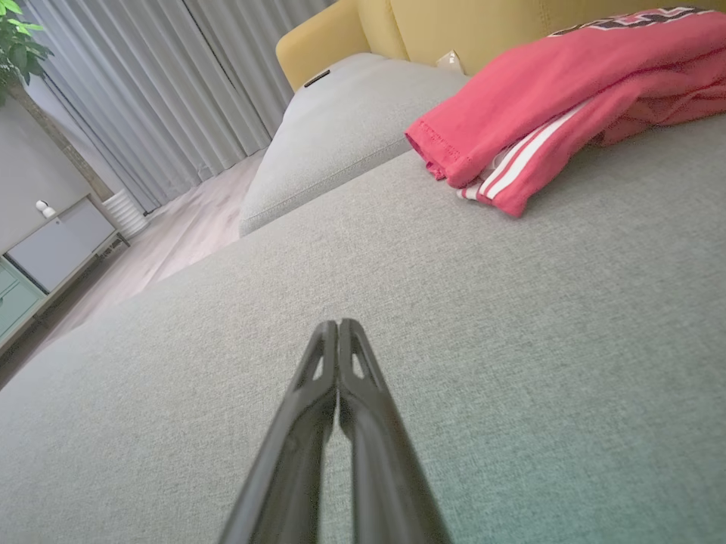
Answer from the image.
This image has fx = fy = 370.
- the spot at (686, 514) or the spot at (473, 35) farther away: the spot at (473, 35)
- the spot at (48, 127) or the spot at (681, 134) farther away: the spot at (48, 127)
- the spot at (526, 276) or the spot at (203, 344) farther away: the spot at (203, 344)
